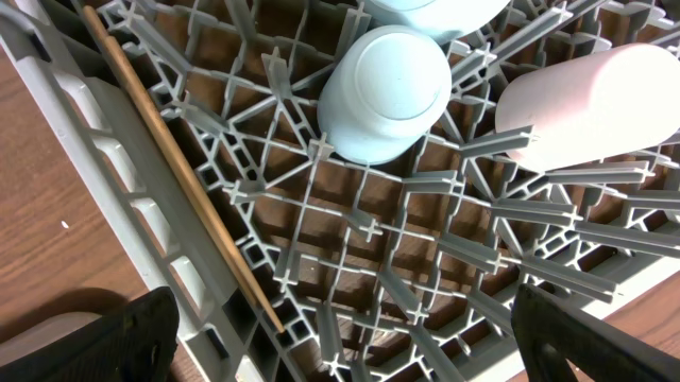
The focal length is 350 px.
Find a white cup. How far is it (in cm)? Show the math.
Location: (386, 93)
Opposite edges: (344, 56), (422, 133)
Size in pixels = √((422 − 344)² + (133 − 56)²) = 110 px
Physical size ≈ 5.5 cm
Distance = focal length × physical size / size in pixels = 350 × 5.5 / 110 = 17.5 cm
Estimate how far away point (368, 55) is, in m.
0.169
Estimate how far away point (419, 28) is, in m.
0.212
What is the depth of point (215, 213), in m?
0.244
